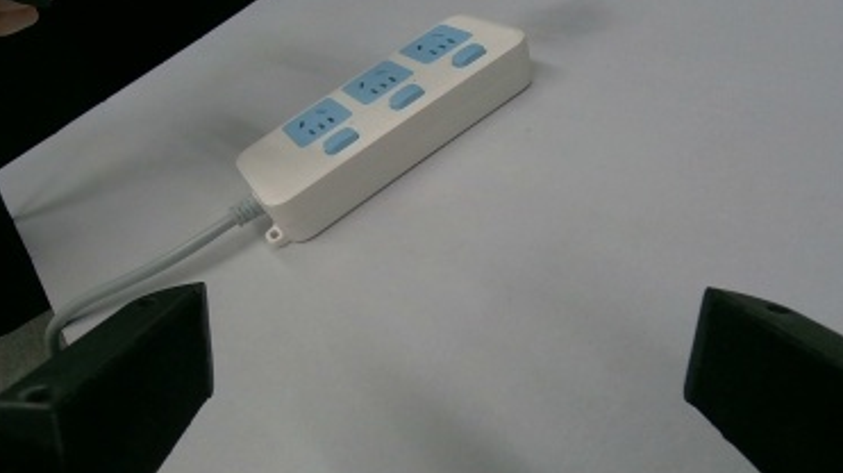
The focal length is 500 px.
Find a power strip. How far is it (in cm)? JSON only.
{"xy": [321, 162], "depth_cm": 24.7}
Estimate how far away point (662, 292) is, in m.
0.17
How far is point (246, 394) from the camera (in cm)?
21.0
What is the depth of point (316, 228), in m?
0.25
